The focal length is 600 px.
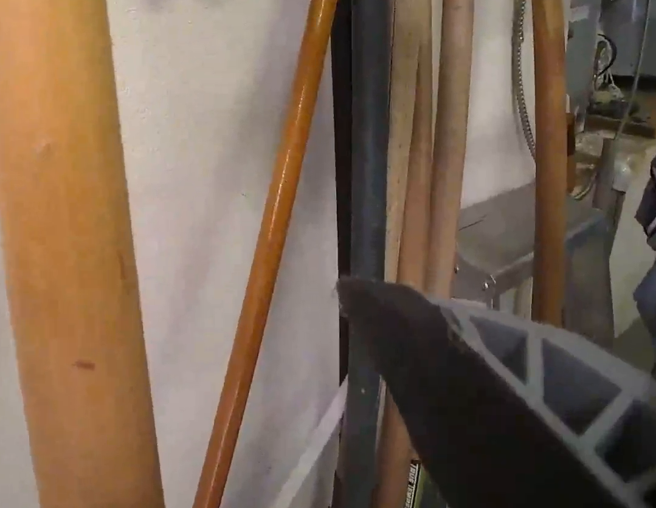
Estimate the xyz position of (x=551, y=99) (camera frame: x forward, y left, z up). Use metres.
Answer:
(0.697, -0.254, 0.169)

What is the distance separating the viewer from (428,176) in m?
0.60

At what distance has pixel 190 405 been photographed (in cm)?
65.5

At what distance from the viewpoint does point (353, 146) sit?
0.54 m

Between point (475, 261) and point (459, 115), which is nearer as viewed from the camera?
point (459, 115)

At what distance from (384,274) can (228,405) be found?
0.18 meters

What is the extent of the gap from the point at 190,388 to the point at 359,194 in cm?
28.1

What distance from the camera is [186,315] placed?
23.80 inches

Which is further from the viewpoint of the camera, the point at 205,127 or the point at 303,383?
the point at 303,383

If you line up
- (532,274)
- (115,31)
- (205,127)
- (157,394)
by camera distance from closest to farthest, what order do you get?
(115,31)
(205,127)
(157,394)
(532,274)

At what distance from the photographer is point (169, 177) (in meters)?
0.53

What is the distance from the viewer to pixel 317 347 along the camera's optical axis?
0.78m

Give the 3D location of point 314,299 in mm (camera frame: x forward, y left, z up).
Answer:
(740, 13, -55)

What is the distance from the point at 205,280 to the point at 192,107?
182mm

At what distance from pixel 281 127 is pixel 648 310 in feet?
2.55

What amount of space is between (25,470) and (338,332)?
16.11 inches

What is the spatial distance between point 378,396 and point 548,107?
1.210 feet

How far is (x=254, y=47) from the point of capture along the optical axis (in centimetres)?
54.2

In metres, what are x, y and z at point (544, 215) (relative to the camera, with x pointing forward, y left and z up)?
(0.723, -0.245, 0.042)

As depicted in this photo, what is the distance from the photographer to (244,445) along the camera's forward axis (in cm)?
75.0

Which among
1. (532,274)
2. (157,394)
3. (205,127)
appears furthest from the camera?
(532,274)

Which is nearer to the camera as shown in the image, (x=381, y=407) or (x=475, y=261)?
(x=381, y=407)

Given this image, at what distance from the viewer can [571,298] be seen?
3.033ft
